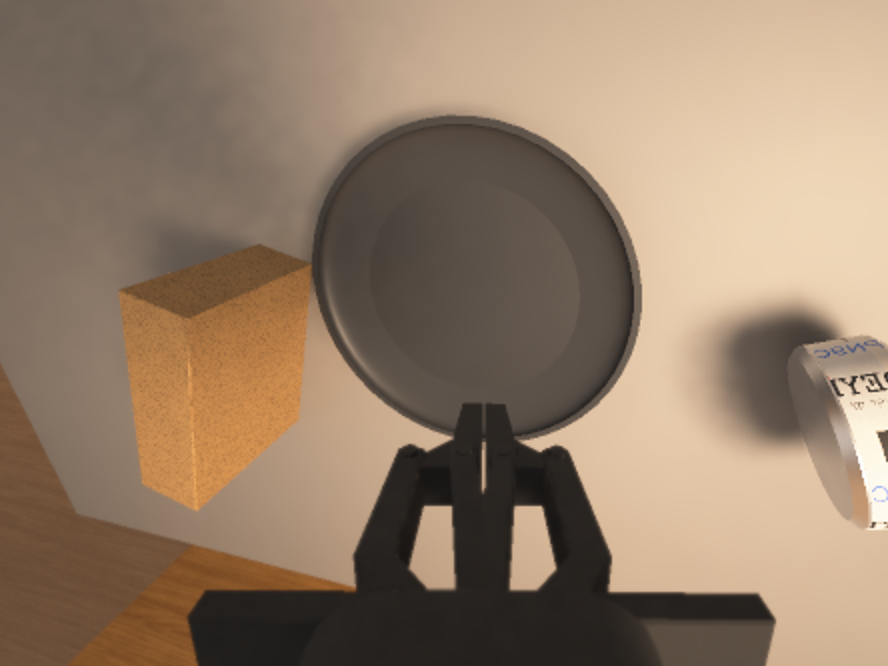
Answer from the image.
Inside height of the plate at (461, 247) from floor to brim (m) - 0.014 m
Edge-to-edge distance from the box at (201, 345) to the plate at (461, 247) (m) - 0.011 m
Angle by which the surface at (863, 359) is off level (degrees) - 80 deg
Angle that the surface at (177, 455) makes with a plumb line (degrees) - 90 deg
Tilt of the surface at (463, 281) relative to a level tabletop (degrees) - 0 deg
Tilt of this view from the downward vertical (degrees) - 33 deg
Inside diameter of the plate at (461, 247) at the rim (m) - 0.205 m
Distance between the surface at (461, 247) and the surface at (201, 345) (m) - 0.156 m
